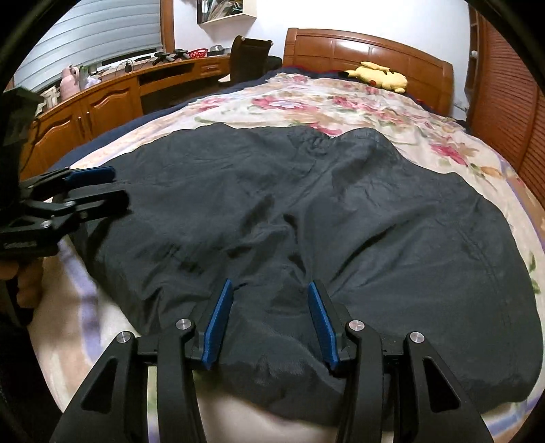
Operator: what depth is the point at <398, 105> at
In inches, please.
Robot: 30.5 inches.
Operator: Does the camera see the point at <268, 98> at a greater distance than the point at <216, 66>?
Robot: No.
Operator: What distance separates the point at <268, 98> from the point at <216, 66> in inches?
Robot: 44.7 inches.
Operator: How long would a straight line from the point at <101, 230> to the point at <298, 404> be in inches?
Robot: 7.7 inches.
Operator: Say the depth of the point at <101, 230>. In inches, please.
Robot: 5.7 inches.
